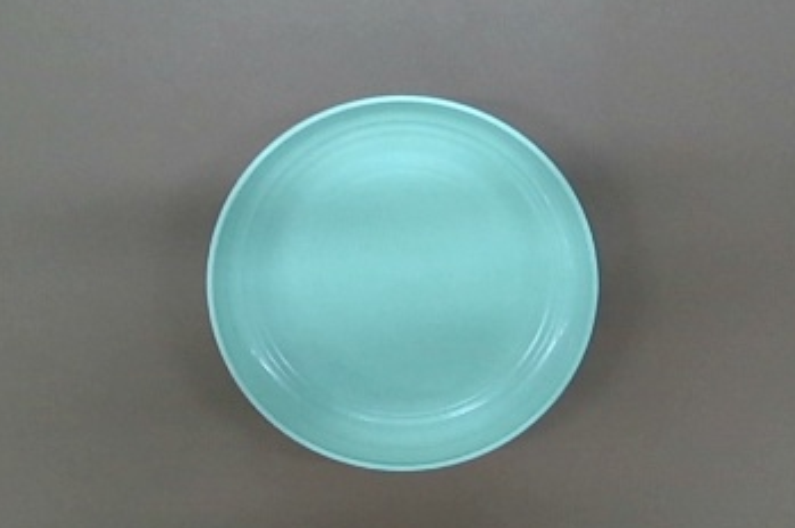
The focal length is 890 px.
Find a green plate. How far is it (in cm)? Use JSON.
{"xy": [402, 267], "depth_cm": 46.5}
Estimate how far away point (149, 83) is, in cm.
44.5
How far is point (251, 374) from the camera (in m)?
0.459
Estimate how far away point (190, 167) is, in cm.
45.5
